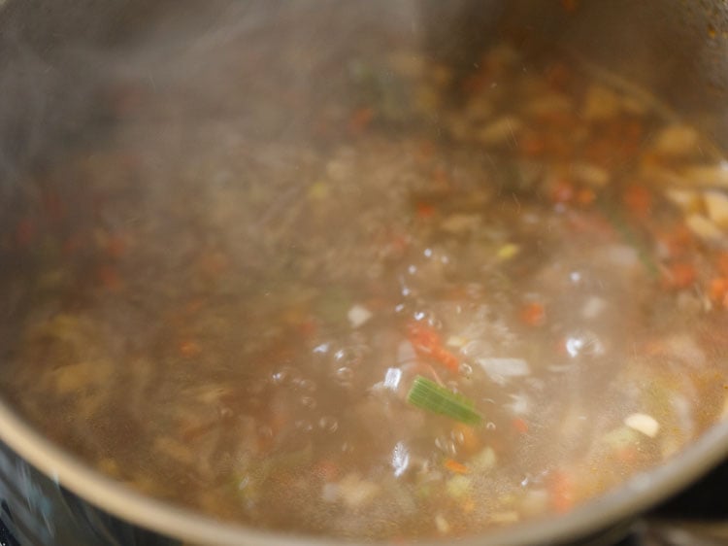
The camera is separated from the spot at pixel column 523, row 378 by 40.6 centimeters.
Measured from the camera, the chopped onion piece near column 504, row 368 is 40.9 centimeters away.
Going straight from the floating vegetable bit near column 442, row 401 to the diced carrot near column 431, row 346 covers 2.5 centimeters.
